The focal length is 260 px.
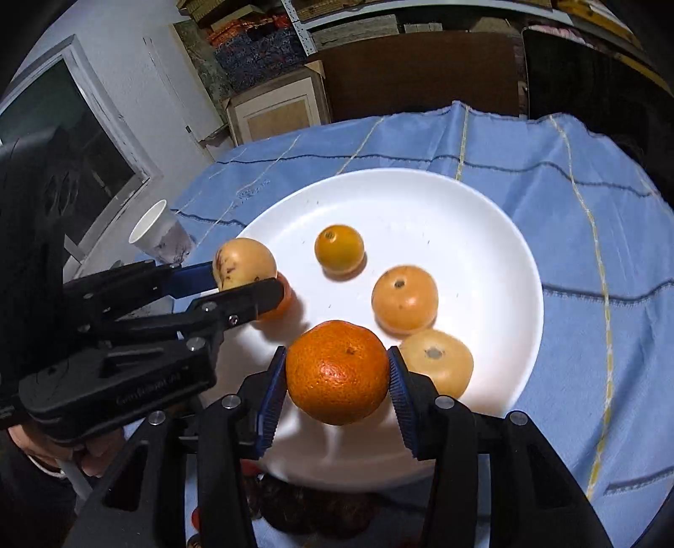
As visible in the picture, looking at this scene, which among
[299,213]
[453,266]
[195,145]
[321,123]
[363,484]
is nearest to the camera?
[363,484]

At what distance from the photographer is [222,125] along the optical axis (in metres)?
1.22

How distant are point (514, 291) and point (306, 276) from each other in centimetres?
16.1

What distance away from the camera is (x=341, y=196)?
0.25 metres

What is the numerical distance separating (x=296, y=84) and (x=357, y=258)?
1194 mm

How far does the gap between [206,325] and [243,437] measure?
51 millimetres

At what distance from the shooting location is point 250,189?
0.37 m

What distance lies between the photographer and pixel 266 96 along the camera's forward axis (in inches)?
39.92

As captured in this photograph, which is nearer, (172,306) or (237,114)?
(172,306)

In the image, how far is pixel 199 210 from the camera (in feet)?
1.29

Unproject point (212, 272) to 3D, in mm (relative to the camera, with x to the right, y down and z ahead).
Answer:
(-75, -9, 142)

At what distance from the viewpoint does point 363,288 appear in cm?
19.5

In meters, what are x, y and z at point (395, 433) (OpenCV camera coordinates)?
(0.032, 0.083, 0.127)

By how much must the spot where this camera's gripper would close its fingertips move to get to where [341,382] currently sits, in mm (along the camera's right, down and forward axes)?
(0, -2, -39)

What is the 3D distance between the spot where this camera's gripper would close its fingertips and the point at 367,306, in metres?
0.06

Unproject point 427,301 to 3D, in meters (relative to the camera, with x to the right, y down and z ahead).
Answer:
(0.051, 0.008, 0.141)

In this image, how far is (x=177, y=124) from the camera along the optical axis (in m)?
0.98

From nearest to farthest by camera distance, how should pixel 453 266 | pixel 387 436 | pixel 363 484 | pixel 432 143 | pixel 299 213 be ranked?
pixel 363 484, pixel 387 436, pixel 453 266, pixel 299 213, pixel 432 143

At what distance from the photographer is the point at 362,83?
0.86 meters

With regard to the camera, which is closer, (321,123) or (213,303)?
(213,303)

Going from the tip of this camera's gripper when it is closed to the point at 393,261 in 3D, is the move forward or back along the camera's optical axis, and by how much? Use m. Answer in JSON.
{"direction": "forward", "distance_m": 0.070}

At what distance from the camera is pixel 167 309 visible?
26.2 cm

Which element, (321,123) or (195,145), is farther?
(195,145)

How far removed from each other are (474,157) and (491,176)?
4.3 centimetres

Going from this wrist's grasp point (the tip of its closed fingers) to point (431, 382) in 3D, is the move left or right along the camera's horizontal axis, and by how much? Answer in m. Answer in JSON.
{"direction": "right", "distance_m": 0.033}

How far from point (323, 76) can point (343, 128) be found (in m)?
0.82
